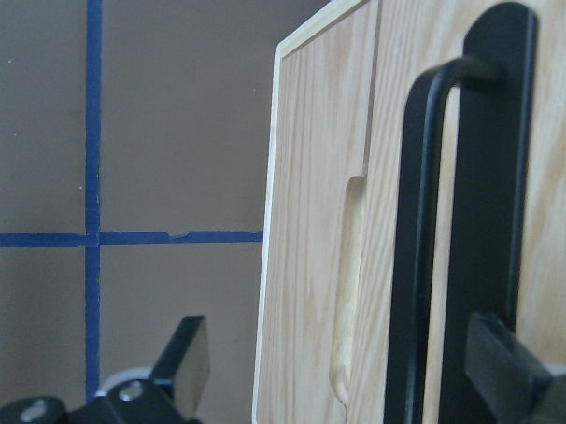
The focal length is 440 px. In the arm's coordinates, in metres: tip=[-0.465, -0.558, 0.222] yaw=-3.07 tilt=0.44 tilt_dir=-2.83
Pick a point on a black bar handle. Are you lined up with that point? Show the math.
Black bar handle: at (416, 281)
Spot straight below the gripper: (215, 246)
Offset right in the image ≈ 0.010 m
Offset up in the image ≈ 0.023 m, ignoring height (the point only appears below the landing spot because of the viewpoint)
Image right, in the arm's axes = (cos(yaw), sin(yaw)) = (cos(-3.07), sin(-3.07)) = (-0.997, -0.072)
Image up, in the arm's axes = (-sin(yaw), cos(yaw)) = (0.072, -0.997)
Move = offset right * image right + offset up * image up = 0.010 * (-0.997, -0.072) + 0.023 * (0.072, -0.997) = (-0.008, -0.024) m
Goal = tip + move = (-0.465, -0.558) + (-0.008, -0.024) = (-0.473, -0.582) m
Length of the move = sqrt((-0.008)^2 + (-0.024)^2) = 0.025 m
Lined up (within 0.02 m)? 0.025 >= 0.02, so no
